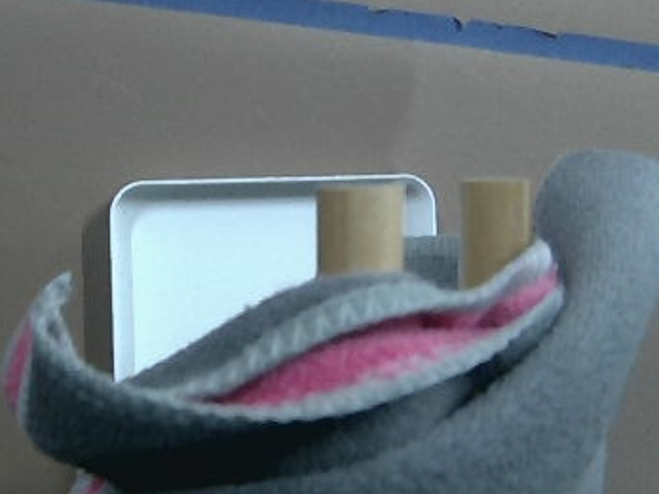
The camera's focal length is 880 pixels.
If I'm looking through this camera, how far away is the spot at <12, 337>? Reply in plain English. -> The estimated depth of the spot at <12, 337> from the camera is 10.4 in.
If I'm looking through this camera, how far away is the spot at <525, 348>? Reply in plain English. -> The estimated depth of the spot at <525, 348> from the camera is 6.3 in.
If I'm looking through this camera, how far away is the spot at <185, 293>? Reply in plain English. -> The estimated depth of the spot at <185, 293> from the camera is 11.0 in.
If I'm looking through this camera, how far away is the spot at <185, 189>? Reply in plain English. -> The estimated depth of the spot at <185, 189> from the camera is 10.9 in.
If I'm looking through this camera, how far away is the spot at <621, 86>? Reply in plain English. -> The estimated depth of the spot at <621, 86> from the camera is 12.8 in.
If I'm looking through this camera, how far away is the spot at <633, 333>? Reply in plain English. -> The estimated depth of the spot at <633, 333> from the camera is 6.8 in.
